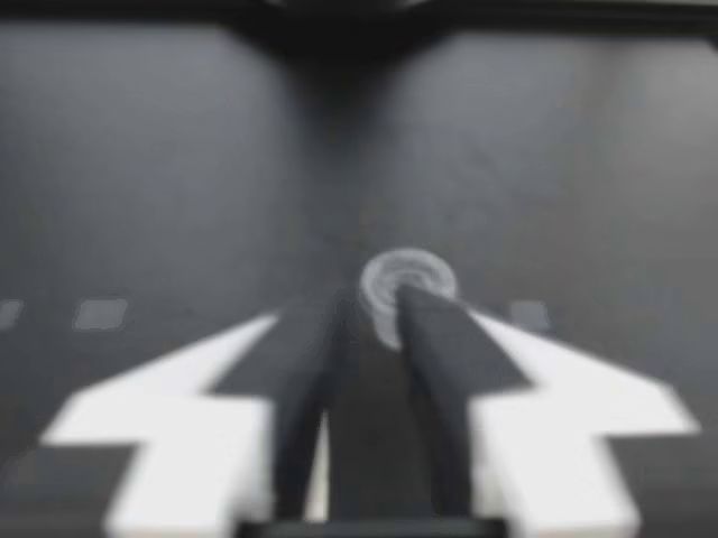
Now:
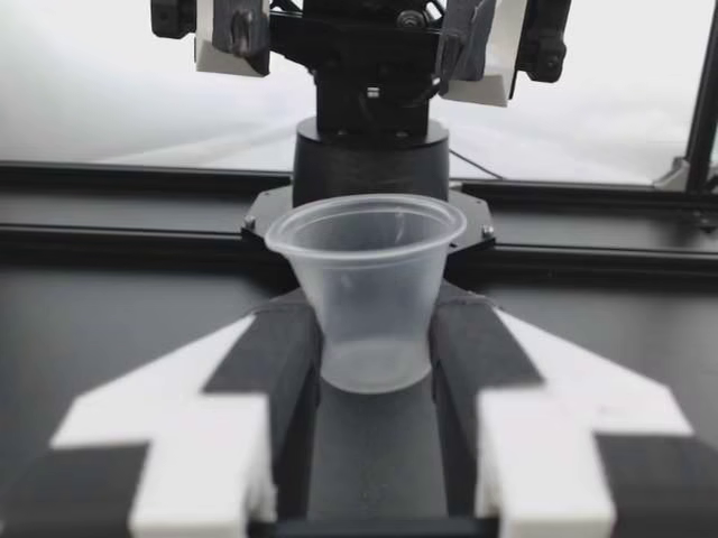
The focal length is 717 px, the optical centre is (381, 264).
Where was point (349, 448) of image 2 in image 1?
[336, 183]
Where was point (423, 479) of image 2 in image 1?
[398, 206]
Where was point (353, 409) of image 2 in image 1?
[336, 150]
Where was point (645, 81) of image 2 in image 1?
out of view
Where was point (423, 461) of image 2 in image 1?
[397, 192]
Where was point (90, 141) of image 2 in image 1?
out of view
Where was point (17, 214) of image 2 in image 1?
out of view
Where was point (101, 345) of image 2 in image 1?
[101, 98]
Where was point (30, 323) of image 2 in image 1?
[27, 77]
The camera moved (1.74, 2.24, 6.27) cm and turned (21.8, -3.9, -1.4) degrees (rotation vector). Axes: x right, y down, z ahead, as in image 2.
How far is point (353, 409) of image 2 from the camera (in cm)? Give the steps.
In image 1: (336, 150)
Lens distortion: small
Without the rotation = (336, 150) rotated by (-21.8, 3.9, 1.4) degrees = (385, 426)
Parallax in x = 385 − 353 = 32 px
Pixels from centre = 385 − 381 = 4 px
Depth = (focal length × move right − pixels from centre × move ahead) ÷ parallax = (717 × 1.74 − 4 × 6.27) ÷ 32 = (1247.58 − 25.08) ÷ 32 = 1222.5 ÷ 32 = 38.2 cm
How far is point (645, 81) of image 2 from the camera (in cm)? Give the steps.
In image 1: out of view, so can't triangulate
Depth ≈ 78.8 cm
